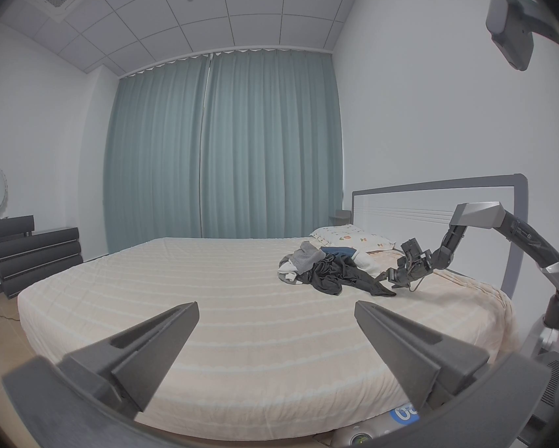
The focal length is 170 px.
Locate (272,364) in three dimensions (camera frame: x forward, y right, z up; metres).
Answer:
(0.301, -0.012, -0.299)

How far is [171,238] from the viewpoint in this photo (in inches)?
60.01

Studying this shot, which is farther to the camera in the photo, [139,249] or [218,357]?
[139,249]

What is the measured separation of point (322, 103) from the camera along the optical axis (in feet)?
5.975

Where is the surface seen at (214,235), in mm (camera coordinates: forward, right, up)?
(1931, -771, -137)

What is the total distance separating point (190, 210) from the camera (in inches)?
73.90

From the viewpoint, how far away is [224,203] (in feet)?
6.223

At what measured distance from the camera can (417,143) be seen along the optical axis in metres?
0.778

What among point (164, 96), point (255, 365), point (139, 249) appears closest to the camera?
point (255, 365)

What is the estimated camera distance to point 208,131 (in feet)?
5.842

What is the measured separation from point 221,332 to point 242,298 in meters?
0.179

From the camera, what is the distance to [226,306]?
51.2cm

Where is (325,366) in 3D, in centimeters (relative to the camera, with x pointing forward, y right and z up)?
(28.7, 9.7, -29.9)

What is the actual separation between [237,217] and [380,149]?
62.17 inches

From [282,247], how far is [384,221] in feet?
2.614

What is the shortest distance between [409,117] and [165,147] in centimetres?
246.1

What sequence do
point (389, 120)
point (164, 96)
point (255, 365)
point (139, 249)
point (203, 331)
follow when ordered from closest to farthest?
point (255, 365)
point (203, 331)
point (389, 120)
point (139, 249)
point (164, 96)

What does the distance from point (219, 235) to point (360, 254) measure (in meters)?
1.605

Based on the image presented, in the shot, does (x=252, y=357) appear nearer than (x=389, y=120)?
Yes

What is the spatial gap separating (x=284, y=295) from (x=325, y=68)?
2701 mm

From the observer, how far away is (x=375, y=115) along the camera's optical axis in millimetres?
1157

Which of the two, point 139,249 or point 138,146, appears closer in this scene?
point 139,249

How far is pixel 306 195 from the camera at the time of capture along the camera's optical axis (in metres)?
1.954
